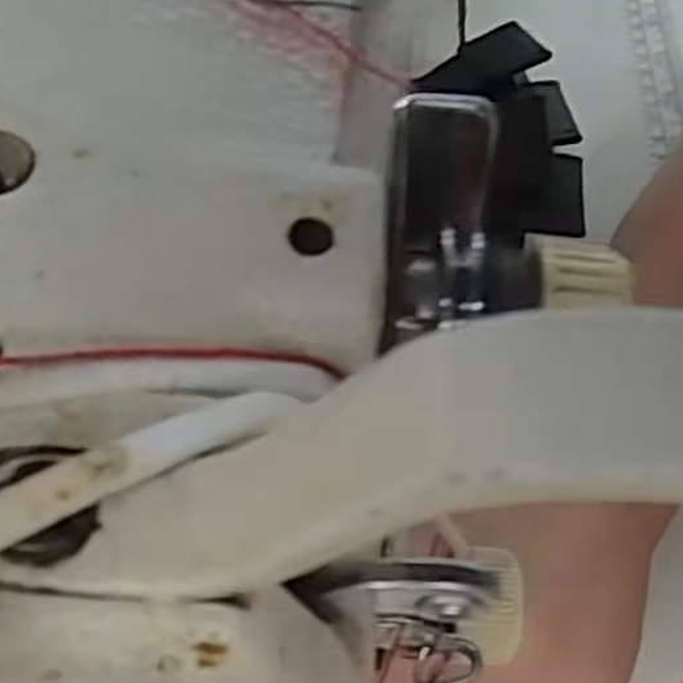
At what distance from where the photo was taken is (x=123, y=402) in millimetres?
69

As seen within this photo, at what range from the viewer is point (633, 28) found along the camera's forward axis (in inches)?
16.98

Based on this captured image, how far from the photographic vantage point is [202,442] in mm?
66

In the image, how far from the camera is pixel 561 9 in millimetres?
434

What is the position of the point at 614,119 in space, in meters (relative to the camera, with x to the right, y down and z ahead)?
(0.113, -0.092, 0.395)

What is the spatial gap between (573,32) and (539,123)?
0.354ft

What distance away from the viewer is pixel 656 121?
39.8 cm

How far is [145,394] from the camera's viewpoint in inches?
2.75

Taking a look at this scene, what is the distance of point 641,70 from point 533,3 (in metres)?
0.059

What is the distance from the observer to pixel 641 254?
0.310 m

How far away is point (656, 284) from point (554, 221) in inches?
1.70

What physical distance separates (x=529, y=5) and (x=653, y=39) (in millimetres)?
58

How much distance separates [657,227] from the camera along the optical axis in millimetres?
316

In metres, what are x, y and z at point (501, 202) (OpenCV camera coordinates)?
(0.055, -0.048, 0.328)

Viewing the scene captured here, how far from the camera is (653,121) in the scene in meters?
0.398

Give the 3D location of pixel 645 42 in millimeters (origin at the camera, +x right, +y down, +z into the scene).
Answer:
(136, -134, 427)
